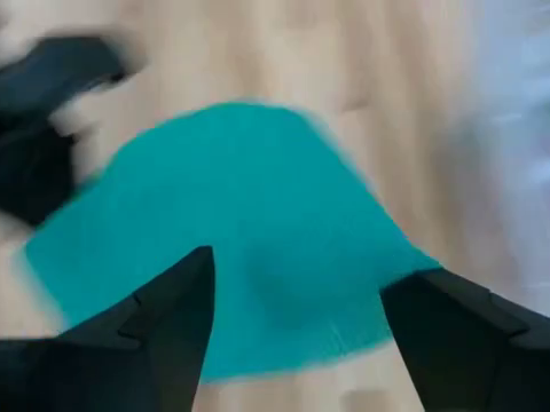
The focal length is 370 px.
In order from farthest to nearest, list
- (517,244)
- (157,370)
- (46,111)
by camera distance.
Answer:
(517,244) → (46,111) → (157,370)

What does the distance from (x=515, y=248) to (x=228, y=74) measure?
31.4cm

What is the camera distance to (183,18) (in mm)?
404

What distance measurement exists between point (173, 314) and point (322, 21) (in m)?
0.387

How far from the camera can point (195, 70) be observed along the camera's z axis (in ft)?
1.280

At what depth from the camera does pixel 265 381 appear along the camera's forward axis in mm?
319

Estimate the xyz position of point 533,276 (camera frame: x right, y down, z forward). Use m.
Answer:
(0.215, 0.059, 0.312)

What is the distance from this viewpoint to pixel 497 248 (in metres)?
0.318

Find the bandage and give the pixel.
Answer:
(230, 218)

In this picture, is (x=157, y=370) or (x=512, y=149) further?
(x=512, y=149)

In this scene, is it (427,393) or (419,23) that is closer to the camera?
(427,393)

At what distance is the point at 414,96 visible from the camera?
14.01 inches

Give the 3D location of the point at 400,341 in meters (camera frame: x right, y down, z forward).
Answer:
(0.031, 0.034, 0.092)

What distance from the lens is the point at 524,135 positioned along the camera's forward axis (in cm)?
33.8

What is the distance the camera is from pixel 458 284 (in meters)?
0.079

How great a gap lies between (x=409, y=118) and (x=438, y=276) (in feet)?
0.989

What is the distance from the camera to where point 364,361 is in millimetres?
314

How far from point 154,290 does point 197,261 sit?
17mm
